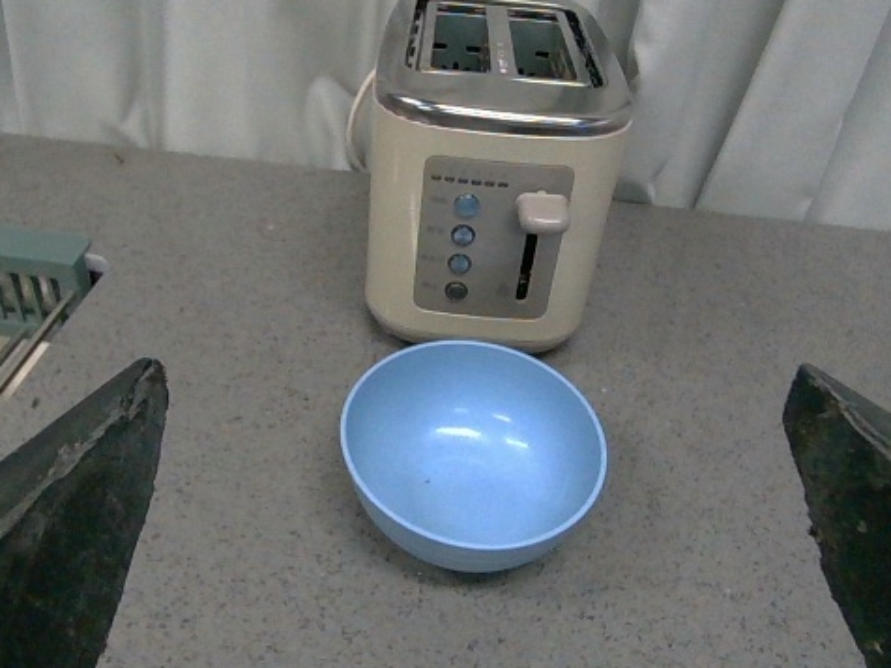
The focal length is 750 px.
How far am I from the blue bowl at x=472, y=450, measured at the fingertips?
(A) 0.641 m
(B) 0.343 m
(B) 0.343 m

